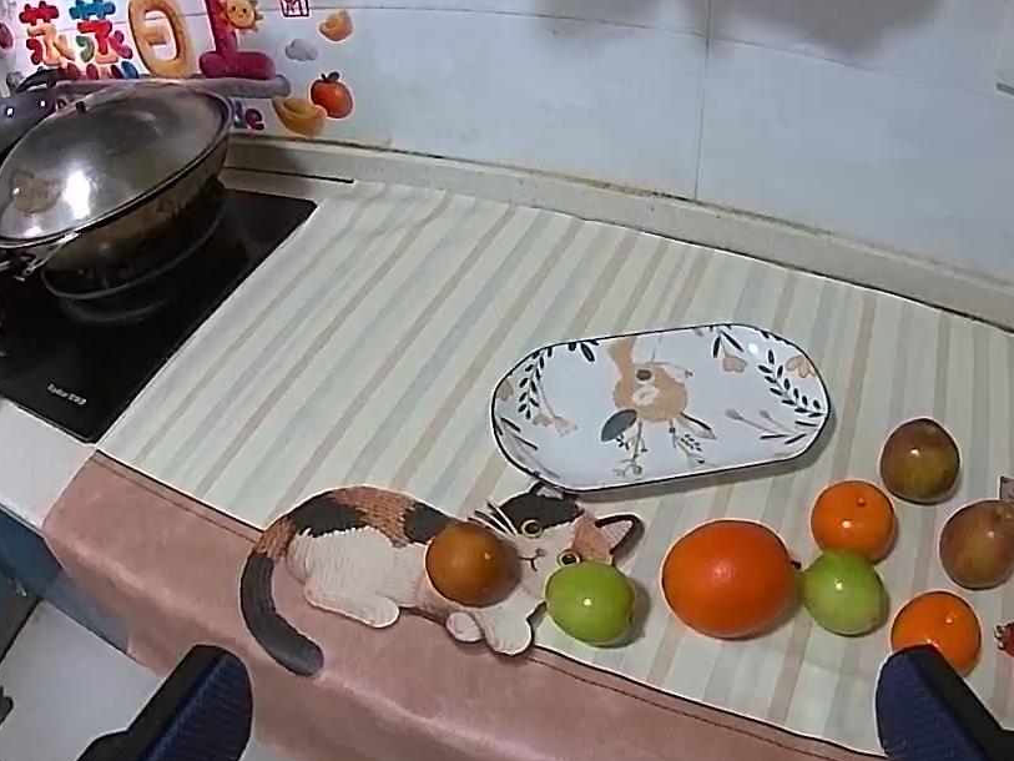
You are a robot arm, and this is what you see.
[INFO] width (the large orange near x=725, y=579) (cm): 8.9
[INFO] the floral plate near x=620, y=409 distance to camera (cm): 63.3
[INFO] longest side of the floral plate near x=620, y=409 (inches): 11.0
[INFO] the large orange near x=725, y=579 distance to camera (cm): 47.2
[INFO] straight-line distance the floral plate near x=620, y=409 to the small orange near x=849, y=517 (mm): 210
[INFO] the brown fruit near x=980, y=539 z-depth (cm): 48.9
